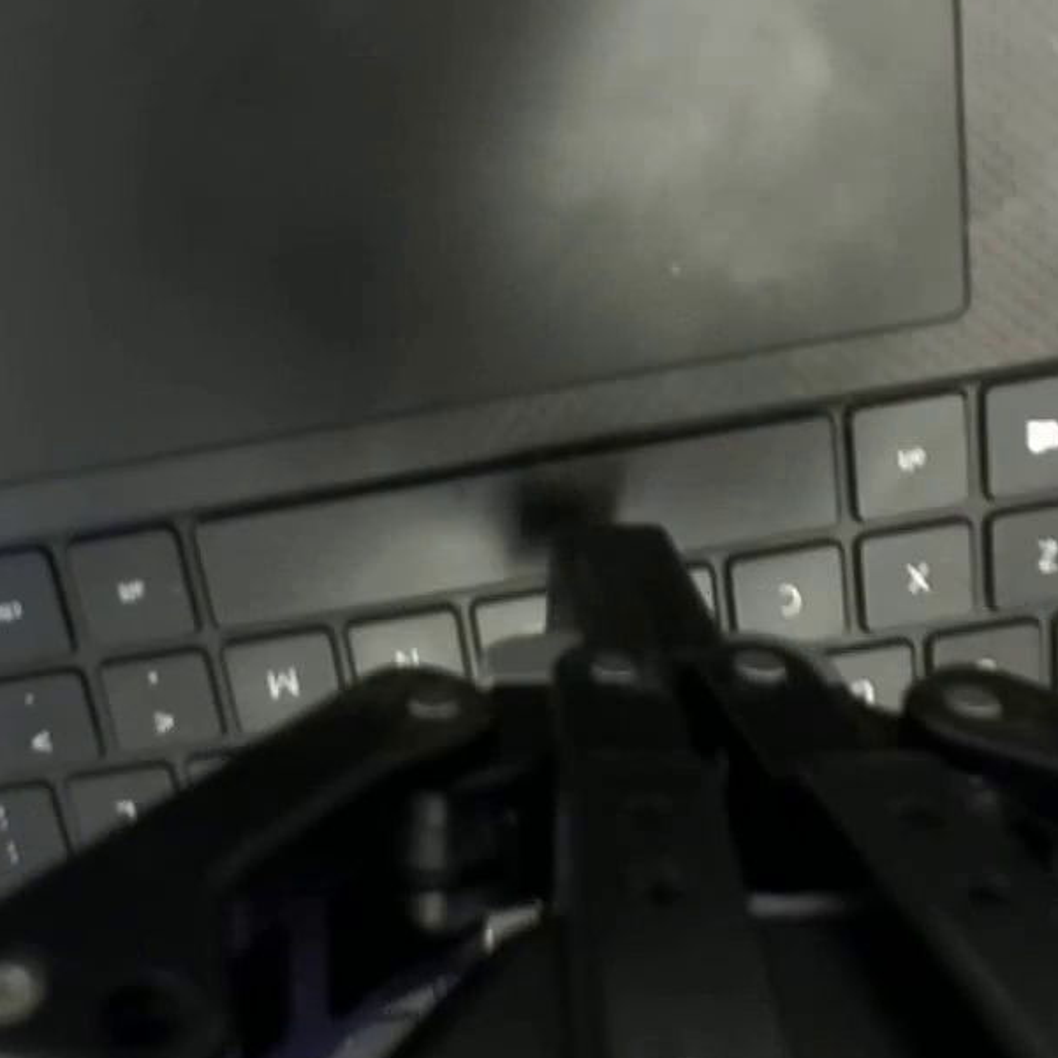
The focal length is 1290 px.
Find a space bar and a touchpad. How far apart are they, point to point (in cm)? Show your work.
Space bar: at (412, 541), depth ≈ 18.1 cm
Touchpad: at (319, 132), depth ≈ 16.3 cm
Offset across the image ≈ 5.4 cm
Depth offset = 18.1 − 16.3 = 1.8 cm
Distance = √(offset across the image² + depth offset²) = √(5.4² + 1.8²) = 5.7 cm
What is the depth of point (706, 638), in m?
0.136
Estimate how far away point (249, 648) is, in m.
0.184
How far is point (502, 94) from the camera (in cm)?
16.2
